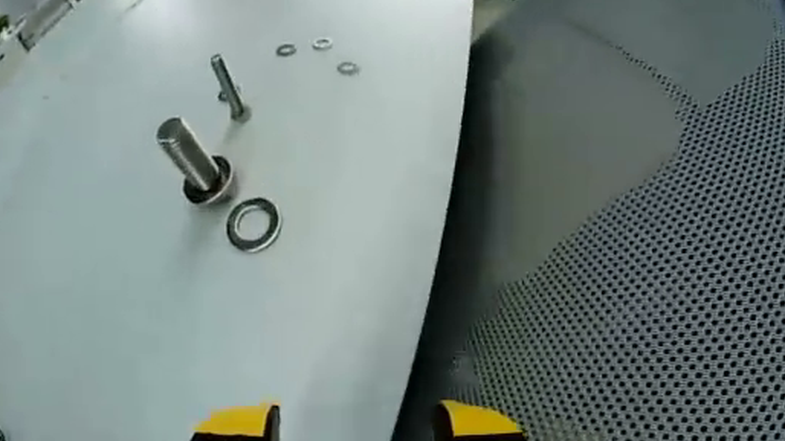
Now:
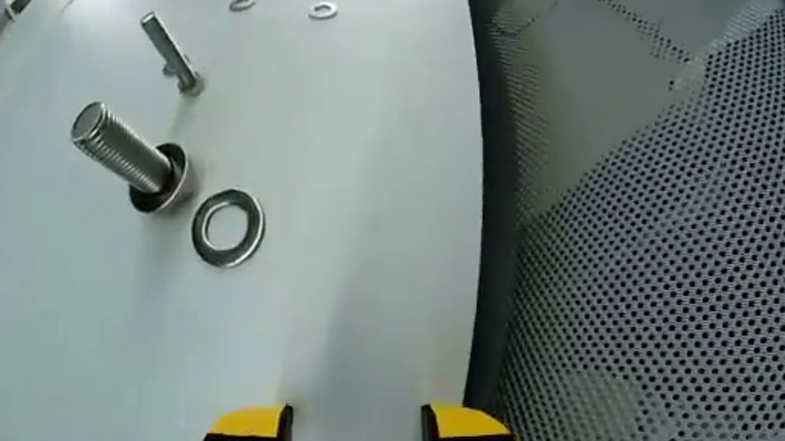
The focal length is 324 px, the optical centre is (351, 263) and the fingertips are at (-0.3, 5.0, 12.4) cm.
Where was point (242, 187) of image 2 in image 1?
[269, 198]
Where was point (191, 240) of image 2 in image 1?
[225, 229]
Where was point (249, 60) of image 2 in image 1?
[288, 100]
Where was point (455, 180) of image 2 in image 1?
[428, 213]
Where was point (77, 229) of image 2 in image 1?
[127, 207]
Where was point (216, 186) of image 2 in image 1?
[250, 194]
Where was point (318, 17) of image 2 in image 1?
[346, 72]
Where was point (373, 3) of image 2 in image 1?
[392, 66]
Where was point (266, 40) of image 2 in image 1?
[304, 85]
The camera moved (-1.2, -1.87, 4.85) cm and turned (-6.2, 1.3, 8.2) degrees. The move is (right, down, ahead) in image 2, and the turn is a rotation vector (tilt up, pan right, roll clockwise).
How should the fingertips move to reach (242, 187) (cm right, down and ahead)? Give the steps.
Same point in image 1: (269, 198)
Lens distortion: small
Without the rotation = (269, 198) rotated by (6.2, -1.3, -8.2) degrees = (248, 174)
Shift in y = 174 - 187 = -13 px
Pixels from centre = 174 - 263 = -89 px
Depth = (focal length * move down - pixels from centre * move ahead) / shift = (324 * (-1.87) - (-89) * 4.85) / (-13) = (-605.88 - (-431.65)) / (-13) = -174.23 / (-13) = 13.4 cm
Right of the camera ≈ -4.8 cm
Down from the camera ≈ -3.4 cm
From the fingertips = (right, down, depth) - fingertips = (-4.8, -3.4, 13.4) - (-0.3, 5.0, 12.4) = (-4.5, -8.4, 1.0) cm
Between the fingers? no
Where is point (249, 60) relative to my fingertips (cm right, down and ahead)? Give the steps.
Same point in image 1: (288, 100)
Lens distortion: too large to triangulate
Depth ≈ 15.7 cm
Right of the camera ≈ -6.0 cm
Down from the camera ≈ -12.0 cm
From the fingertips = (right, down, depth) - fingertips = (-6.0, -12.0, 15.7) - (-0.3, 5.0, 12.4) = (-5.7, -17.0, 3.3) cm
Between the fingers? no
